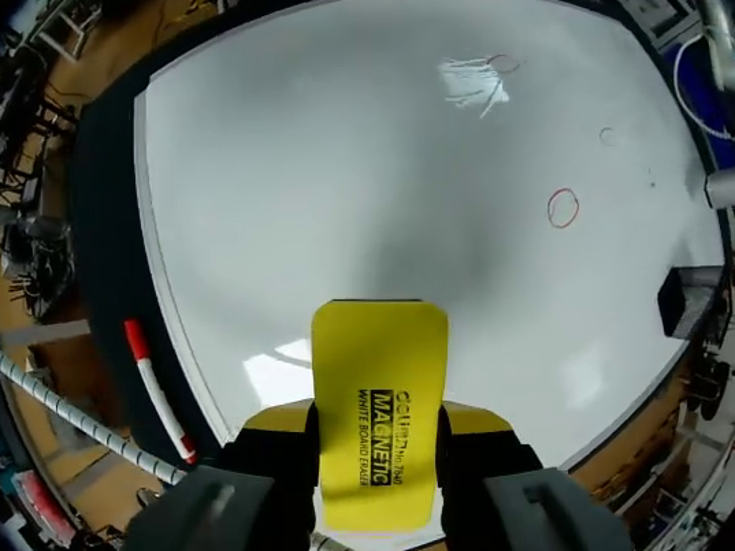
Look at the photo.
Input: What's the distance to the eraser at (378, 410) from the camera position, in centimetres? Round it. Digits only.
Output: 9
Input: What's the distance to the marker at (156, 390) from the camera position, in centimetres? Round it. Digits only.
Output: 19
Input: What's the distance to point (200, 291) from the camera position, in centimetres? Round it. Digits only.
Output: 20
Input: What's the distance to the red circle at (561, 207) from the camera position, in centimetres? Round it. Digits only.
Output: 21
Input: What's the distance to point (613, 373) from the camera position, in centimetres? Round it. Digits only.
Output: 21
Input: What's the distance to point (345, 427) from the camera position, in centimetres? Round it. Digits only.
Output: 9
